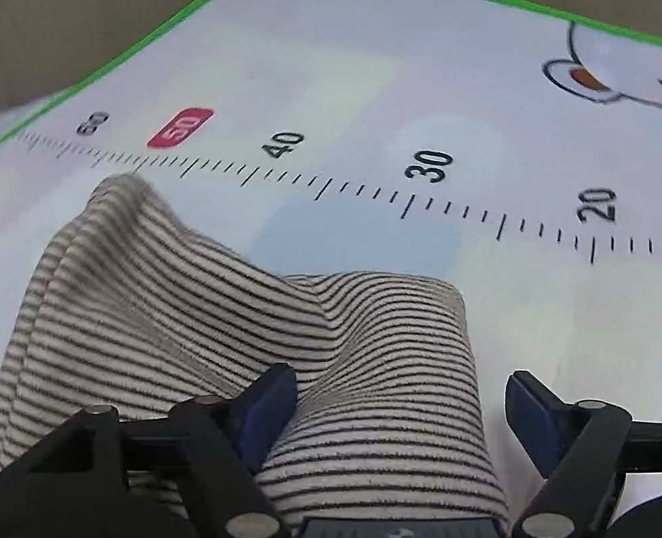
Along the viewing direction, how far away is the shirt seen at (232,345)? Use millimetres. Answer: 158 millimetres
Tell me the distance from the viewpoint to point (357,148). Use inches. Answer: 12.1 inches
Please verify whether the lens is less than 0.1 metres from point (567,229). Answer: no
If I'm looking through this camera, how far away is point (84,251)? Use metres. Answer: 0.136 metres
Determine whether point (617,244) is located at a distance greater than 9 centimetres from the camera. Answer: yes
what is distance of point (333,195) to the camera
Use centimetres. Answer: 27.6 centimetres
